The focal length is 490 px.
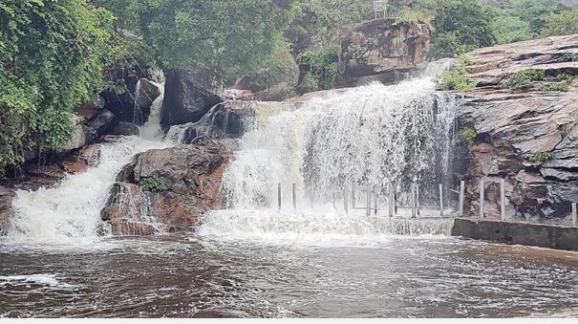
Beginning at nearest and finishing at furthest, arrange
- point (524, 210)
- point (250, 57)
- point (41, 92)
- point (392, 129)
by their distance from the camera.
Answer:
1. point (41, 92)
2. point (524, 210)
3. point (392, 129)
4. point (250, 57)

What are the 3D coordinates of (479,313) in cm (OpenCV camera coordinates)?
(234, 186, 608)

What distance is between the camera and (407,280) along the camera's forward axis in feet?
26.4

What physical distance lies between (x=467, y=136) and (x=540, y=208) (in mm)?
3515

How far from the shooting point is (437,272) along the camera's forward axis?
868cm

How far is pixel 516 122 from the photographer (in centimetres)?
1542

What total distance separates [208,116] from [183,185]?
633 cm

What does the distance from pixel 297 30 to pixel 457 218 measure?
2146cm

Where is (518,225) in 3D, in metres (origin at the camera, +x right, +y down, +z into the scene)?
(5.77, 1.59, 12.41)

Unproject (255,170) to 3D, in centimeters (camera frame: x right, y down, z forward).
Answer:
(-127, 33, 1873)

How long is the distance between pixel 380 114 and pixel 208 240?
8.88 metres

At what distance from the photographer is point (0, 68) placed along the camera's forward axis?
1091 cm

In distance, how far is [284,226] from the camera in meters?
14.1

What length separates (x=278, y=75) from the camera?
27.5m

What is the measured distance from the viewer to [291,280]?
8.05 m

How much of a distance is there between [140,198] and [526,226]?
36.4 feet

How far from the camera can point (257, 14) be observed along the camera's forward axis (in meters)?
22.6

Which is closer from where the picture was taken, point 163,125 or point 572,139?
point 572,139

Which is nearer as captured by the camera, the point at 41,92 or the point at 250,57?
the point at 41,92

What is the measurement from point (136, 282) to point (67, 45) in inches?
287

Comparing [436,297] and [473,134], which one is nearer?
[436,297]

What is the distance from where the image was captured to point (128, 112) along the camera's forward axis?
23703mm

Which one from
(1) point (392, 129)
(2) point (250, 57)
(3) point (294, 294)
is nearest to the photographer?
(3) point (294, 294)
